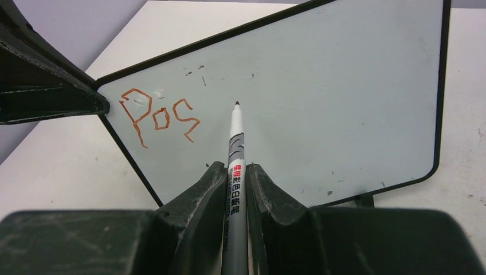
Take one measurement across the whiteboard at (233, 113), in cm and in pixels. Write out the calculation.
Physical size ≈ 29.7 cm
Edge pixels: (113, 130), (442, 86)
Size in pixels = √((442 − 113)² + (130 − 86)²) = 332 px
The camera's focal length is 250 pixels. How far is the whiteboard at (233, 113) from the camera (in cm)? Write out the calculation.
Distance from the camera = focal length × physical size / size in pixels = 250 × 29.7 / 332 = 22.4 cm
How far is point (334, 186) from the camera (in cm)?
26.8
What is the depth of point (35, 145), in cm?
50.6
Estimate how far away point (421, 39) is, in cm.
19.9
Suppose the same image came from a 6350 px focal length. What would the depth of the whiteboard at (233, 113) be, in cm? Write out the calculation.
Distance from the camera = focal length × physical size / size in pixels = 6350 × 29.7 / 332 = 568.1 cm
